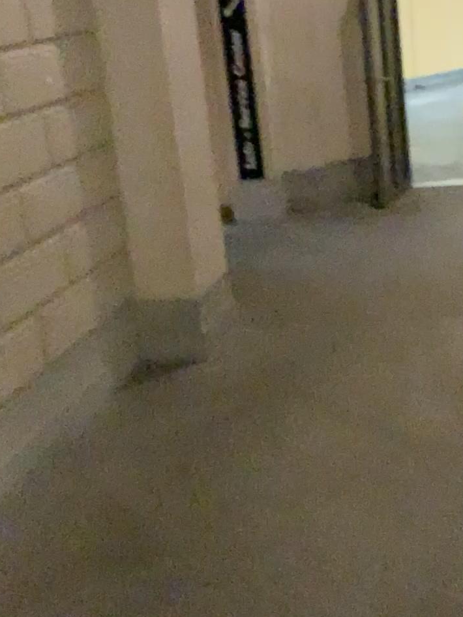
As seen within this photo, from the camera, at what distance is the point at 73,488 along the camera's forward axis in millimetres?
4247

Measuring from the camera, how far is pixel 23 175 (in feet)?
15.1

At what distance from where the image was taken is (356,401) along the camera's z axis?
476 cm

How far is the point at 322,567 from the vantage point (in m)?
3.51

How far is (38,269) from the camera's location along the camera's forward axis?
4.74m

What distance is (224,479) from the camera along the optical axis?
4.20 metres

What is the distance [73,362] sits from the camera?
16.5 feet
